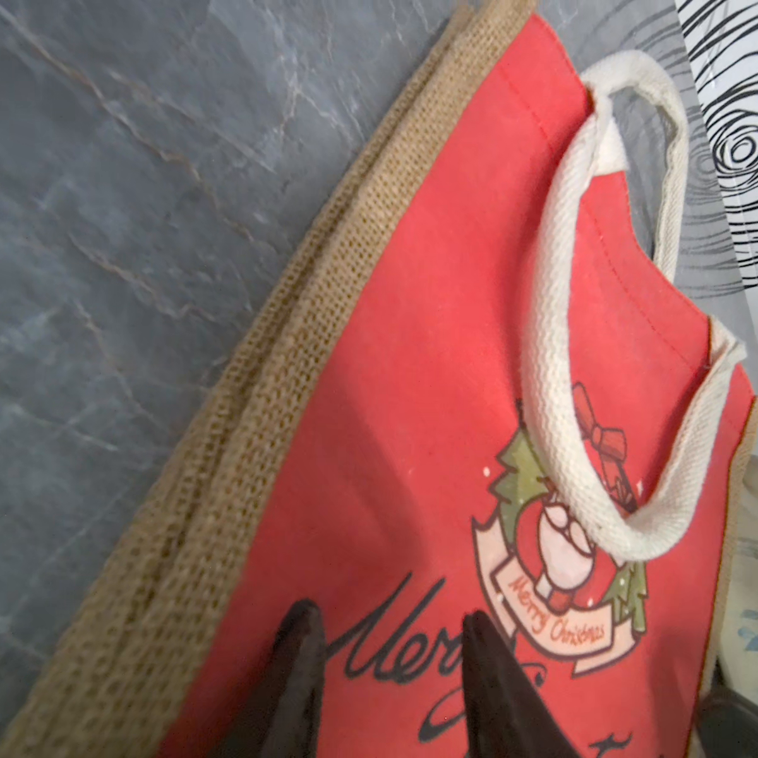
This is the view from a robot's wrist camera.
The arm brings its fingertips to the canvas bag at pixel (350, 475) by translating the gripper 11 mm left, 24 mm up and 19 mm forward.
